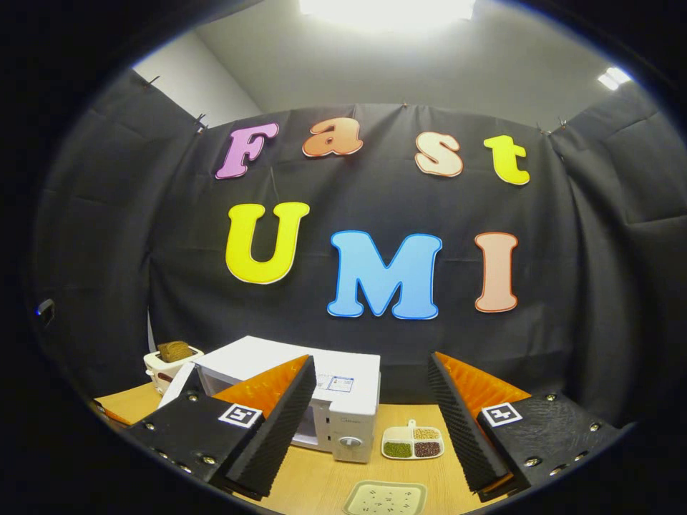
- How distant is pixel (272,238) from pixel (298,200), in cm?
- 16.6 cm.
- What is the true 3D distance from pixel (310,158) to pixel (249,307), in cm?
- 63.2 cm.
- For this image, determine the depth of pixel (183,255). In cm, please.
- 78.0 cm.
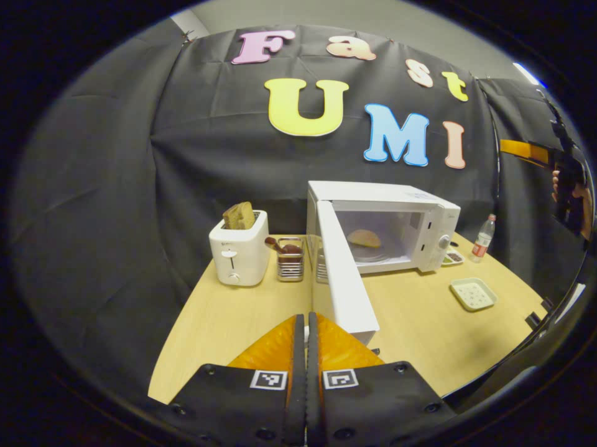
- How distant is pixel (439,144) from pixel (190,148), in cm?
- 117.7 cm.
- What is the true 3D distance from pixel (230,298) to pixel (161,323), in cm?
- 57.5 cm.
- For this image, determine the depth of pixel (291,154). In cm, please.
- 72.2 cm.
